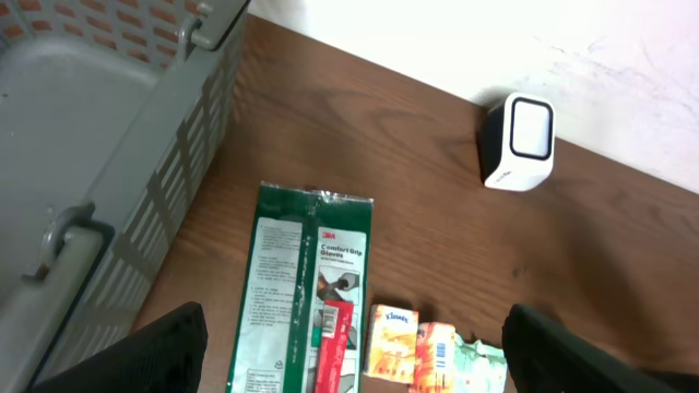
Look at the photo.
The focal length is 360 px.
### Now determine: the white barcode scanner at (x=520, y=142) or the orange Kleenex pack at (x=410, y=345), which is farther from the camera? Tell me briefly.
Farther: the white barcode scanner

### What's the spatial distance between pixel (x=37, y=143) and the orange Kleenex pack at (x=410, y=345) (centimeters)? Tell me briefly.
43.8 cm

### How much distance separates the camera from pixel (x=204, y=265) (centimeters)? Answer in a sentence.
Its depth is about 38.1 cm.

